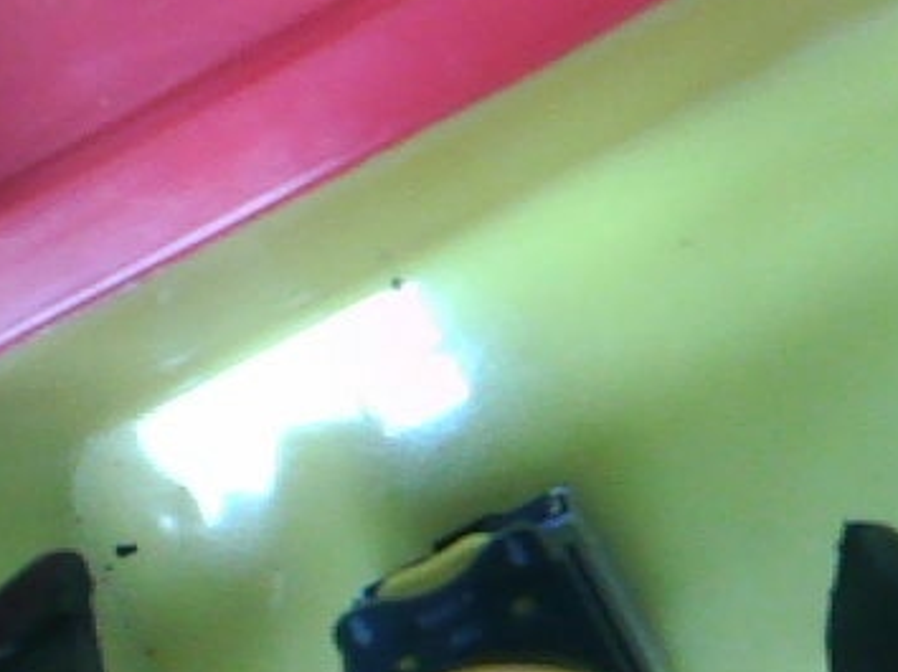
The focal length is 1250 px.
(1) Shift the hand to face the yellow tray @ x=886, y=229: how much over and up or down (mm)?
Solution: Right by 54 mm, then up by 21 mm.
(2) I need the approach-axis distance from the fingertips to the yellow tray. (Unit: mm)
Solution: 60 mm.
